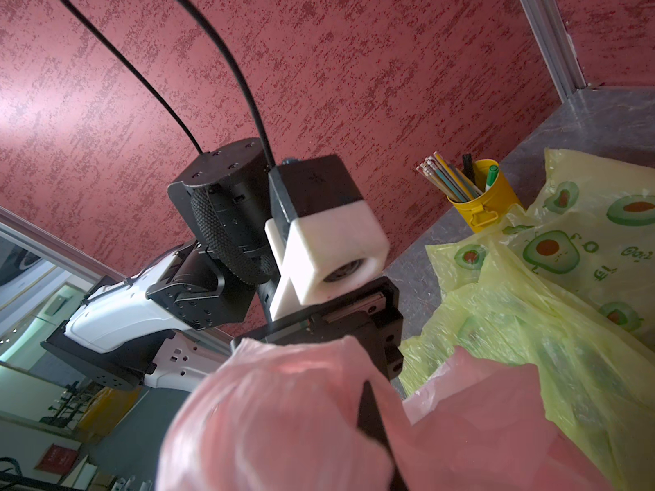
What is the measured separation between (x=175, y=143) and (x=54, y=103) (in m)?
0.198

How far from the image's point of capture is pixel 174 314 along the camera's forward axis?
0.252 m

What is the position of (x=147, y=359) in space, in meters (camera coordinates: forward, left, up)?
(0.393, 0.242, -0.144)

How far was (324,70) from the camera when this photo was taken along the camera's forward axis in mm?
531

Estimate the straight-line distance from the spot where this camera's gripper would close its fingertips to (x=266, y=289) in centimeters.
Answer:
12.4

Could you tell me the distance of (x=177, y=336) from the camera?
423 millimetres

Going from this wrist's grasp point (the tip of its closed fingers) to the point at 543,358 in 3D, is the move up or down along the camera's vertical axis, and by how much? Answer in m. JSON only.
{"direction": "down", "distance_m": 0.081}

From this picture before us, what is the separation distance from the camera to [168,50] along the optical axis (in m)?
0.499

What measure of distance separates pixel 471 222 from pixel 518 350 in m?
0.197

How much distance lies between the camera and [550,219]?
0.365 m

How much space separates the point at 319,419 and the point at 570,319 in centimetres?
36.5

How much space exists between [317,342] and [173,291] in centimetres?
15.0

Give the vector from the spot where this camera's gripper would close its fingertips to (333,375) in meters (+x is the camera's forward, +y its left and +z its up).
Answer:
(-0.016, 0.005, 0.014)

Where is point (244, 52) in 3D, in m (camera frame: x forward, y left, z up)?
(0.508, 0.150, 0.329)

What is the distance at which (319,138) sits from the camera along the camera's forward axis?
23.09 inches

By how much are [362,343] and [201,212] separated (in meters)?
0.123

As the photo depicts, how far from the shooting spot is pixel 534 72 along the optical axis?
56.2 cm

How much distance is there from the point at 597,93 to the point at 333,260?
28.42 inches

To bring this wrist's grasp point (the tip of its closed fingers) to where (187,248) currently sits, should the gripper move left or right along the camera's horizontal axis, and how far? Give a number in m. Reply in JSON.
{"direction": "left", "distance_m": 0.141}

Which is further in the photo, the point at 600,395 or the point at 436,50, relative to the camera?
the point at 436,50

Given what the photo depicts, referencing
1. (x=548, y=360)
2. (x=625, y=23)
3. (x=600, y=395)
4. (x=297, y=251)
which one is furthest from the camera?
(x=625, y=23)

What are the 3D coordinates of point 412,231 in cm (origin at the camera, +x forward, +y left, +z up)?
(71.1, -22.5, 3.5)

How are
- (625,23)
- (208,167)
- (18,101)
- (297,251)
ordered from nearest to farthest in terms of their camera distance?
(297,251)
(208,167)
(625,23)
(18,101)

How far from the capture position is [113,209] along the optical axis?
62.2cm

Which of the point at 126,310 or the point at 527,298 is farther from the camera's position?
the point at 527,298

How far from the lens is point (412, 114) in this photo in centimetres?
58.1

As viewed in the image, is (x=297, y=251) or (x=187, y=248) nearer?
(x=297, y=251)
